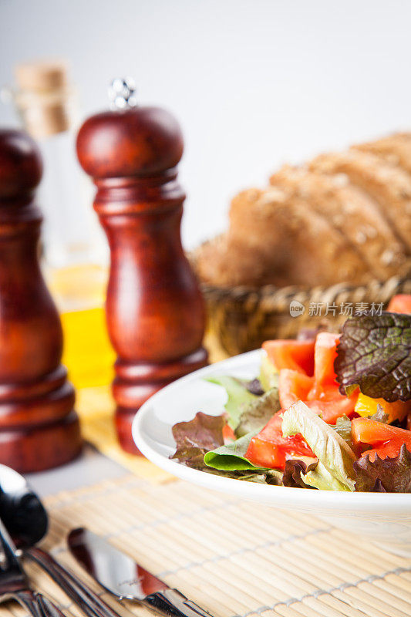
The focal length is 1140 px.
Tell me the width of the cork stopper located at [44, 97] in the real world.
Approximately 3.0 cm
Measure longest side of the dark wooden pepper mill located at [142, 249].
Approximately 17.7 cm
